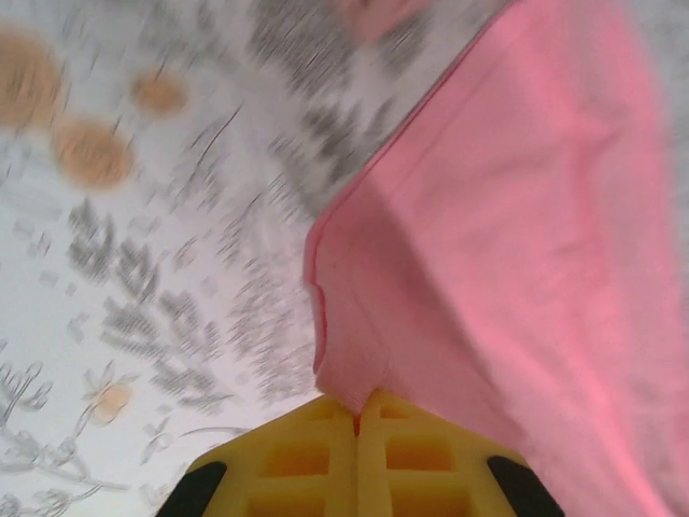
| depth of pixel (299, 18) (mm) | 210 |
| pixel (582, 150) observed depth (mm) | 280 |
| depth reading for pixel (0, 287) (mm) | 165 |
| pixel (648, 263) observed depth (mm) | 313 |
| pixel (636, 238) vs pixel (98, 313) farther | pixel (636, 238) |
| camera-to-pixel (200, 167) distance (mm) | 193 |
